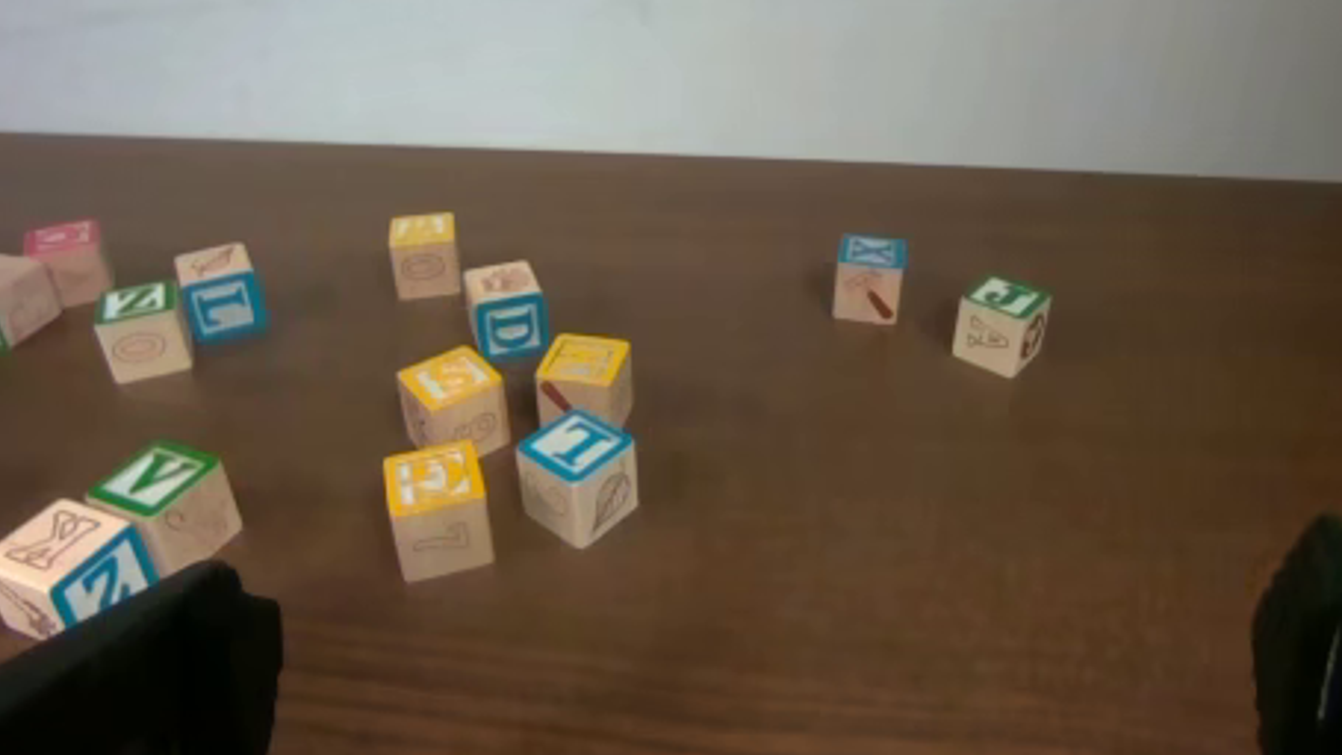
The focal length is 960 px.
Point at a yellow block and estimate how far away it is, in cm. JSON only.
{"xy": [435, 479], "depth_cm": 31.7}
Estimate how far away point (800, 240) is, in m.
0.533
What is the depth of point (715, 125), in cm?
62.1
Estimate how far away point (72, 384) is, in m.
0.408
